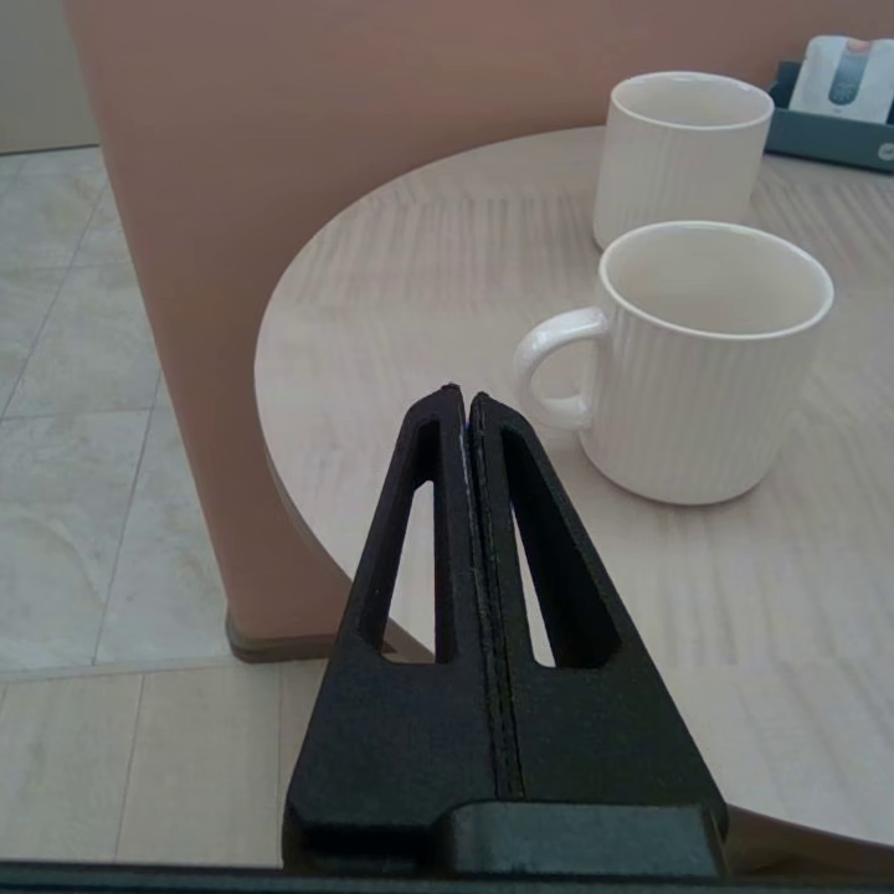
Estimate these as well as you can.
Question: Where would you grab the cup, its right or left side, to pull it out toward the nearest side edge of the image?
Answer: right

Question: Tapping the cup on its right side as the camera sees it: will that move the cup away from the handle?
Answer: no

